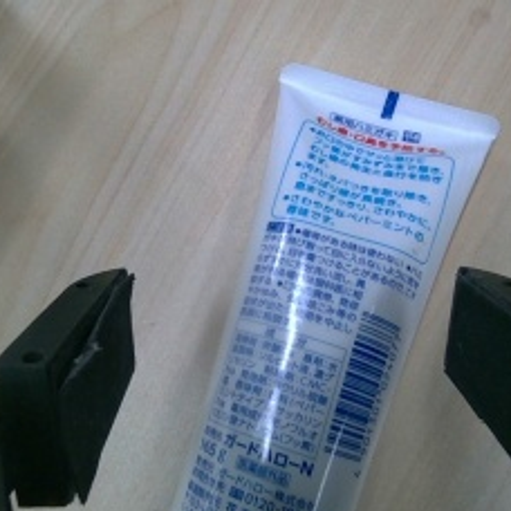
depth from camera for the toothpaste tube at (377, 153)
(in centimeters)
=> Depth: 13.1 cm.
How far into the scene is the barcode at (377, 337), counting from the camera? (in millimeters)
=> Depth: 109 mm.
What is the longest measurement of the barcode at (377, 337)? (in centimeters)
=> close to 3.1 cm
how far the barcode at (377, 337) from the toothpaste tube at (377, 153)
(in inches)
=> Best guess: 2.0 in.
